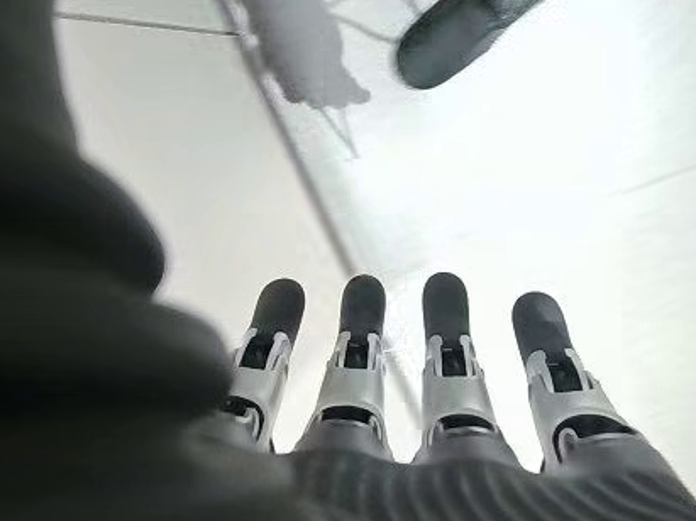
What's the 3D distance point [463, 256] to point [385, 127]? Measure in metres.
0.155 m

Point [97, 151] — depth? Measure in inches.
8.5 in

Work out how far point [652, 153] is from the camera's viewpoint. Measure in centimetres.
48.0 cm

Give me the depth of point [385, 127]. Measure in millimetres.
509 mm

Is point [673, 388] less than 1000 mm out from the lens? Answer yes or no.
yes

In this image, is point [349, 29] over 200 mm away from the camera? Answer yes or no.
yes

